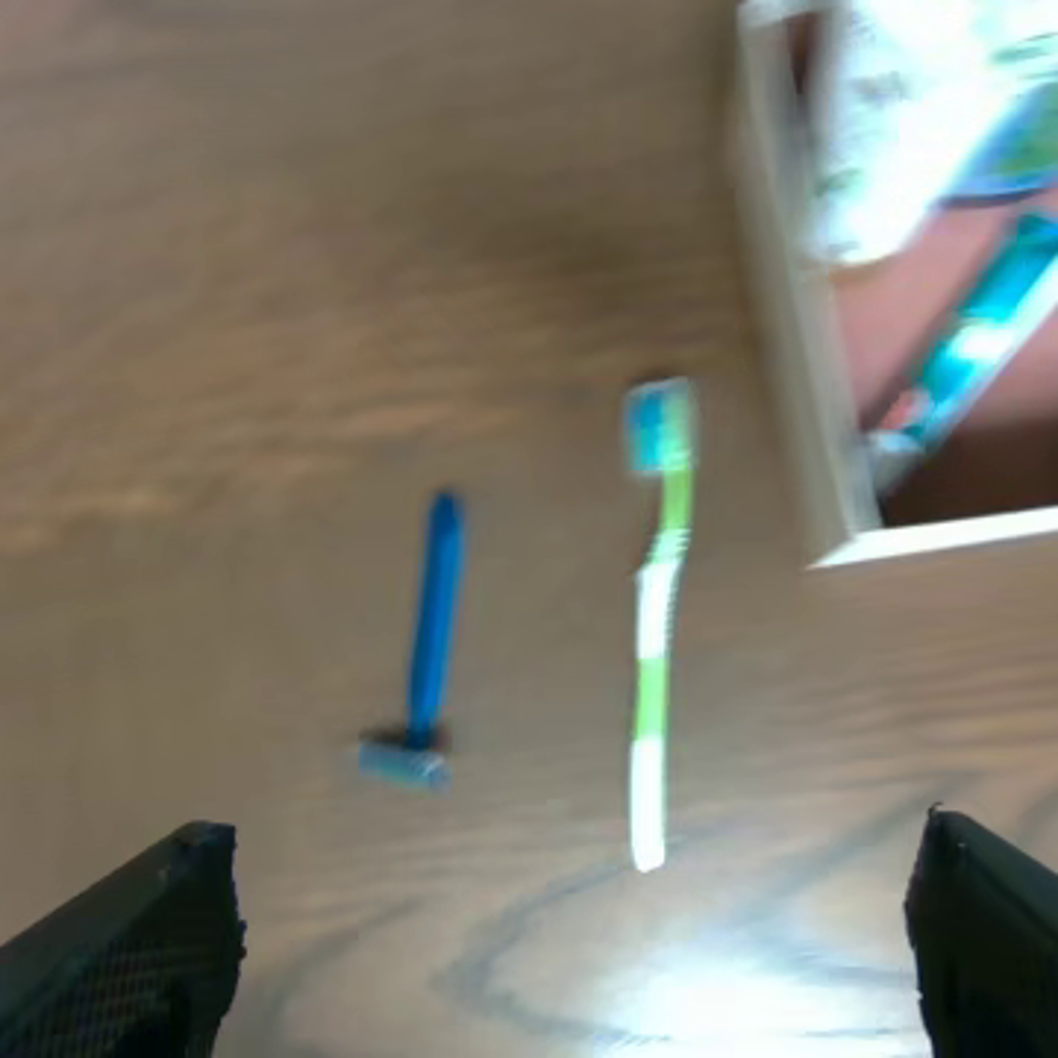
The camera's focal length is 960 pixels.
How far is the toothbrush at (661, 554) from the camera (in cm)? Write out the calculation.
Actual size: about 19.3 cm
Edges: (661, 383), (661, 865)
Apparent size = 865 - 383 = 482 px
Depth = focal length * actual size / apparent size = 960 * 19.3 / 482 = 38.4 cm
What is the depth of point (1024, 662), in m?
0.370
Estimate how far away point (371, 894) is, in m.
0.382
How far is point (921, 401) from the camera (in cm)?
36.8
